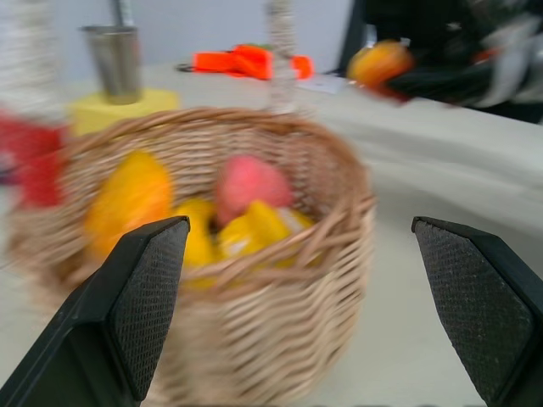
Give me the depth of the spot at pixel (159, 178). (in millimetres) Number only. -> 237
Could you estimate how far the spot at pixel (94, 228) is from the camera? (in millimetres) Number only. -> 209
Say the depth of the spot at pixel (317, 391). (in millimetres) Number only. -> 182
Which one is deeper in the image, the spot at pixel (487, 281) or the spot at pixel (36, 53)? -> spot at pixel (36, 53)
